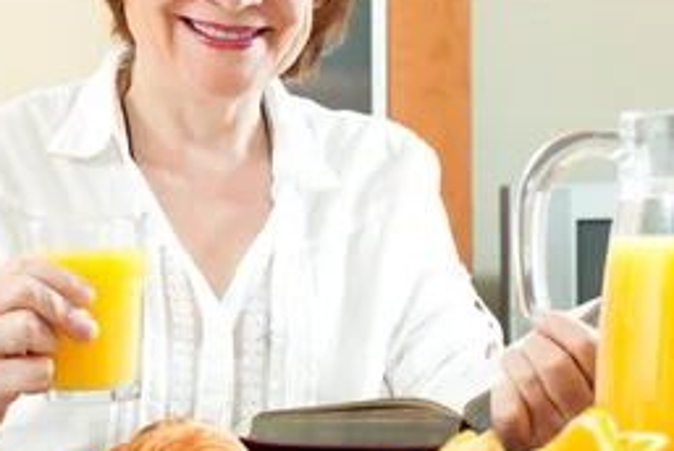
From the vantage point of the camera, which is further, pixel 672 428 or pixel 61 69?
pixel 61 69

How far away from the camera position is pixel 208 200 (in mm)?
2241

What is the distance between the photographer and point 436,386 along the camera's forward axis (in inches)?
82.8

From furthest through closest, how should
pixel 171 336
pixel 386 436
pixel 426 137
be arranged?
pixel 426 137, pixel 171 336, pixel 386 436

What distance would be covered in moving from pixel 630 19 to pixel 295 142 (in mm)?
1877

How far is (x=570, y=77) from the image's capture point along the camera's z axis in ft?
13.2

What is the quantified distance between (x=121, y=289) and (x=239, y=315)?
771 mm

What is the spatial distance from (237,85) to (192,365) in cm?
32

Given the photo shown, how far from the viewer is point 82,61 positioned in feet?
13.0

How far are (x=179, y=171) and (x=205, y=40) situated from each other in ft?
0.53

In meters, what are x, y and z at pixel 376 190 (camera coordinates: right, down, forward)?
(0.05, -0.04, 2.31)

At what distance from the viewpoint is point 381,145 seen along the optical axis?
93.3 inches

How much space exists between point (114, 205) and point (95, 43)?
1.84 meters

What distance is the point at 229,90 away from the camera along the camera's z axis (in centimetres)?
221

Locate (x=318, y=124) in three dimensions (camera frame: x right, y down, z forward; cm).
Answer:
(-2, -12, 237)

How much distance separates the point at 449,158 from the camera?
3680 mm

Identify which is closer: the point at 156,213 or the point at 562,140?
the point at 562,140

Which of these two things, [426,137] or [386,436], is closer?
[386,436]

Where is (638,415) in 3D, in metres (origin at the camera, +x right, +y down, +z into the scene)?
(0.18, 0.11, 1.21)

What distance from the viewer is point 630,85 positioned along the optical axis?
4038mm

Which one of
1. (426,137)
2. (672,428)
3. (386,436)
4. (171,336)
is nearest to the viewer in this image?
(672,428)

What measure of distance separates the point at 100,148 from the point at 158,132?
0.33 ft

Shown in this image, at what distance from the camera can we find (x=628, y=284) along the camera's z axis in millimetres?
1233
